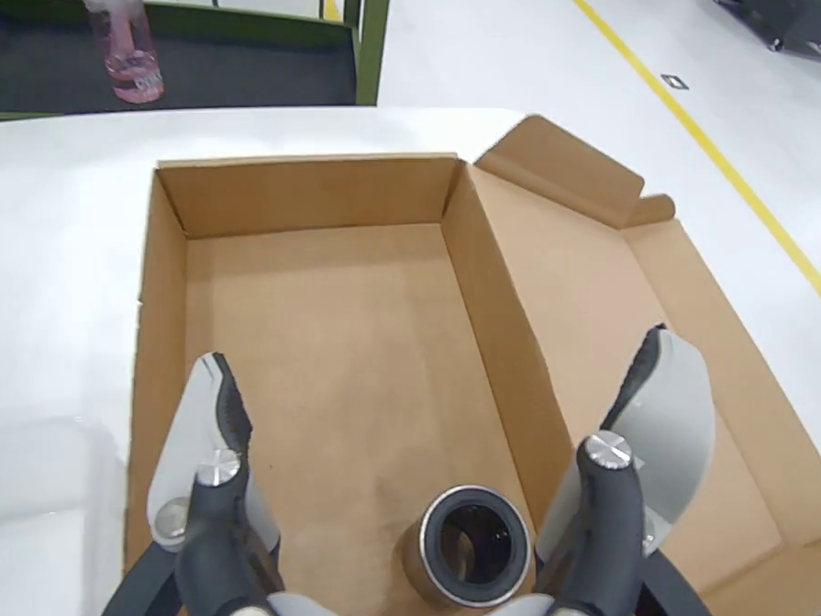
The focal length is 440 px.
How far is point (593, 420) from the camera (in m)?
0.250
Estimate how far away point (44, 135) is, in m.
0.366
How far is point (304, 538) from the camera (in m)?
0.250
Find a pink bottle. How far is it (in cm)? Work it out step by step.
Position in the image: (113, 3)
Opposite edges: (91, 24), (144, 9)
Size in pixels = sqrt((144 - 91)^2 + (24 - 9)^2) = 55 px
True size ≈ 7.6 cm
Distance = focal length * true size / size in pixels = 440 * 7.6 / 55 = 60.8 cm
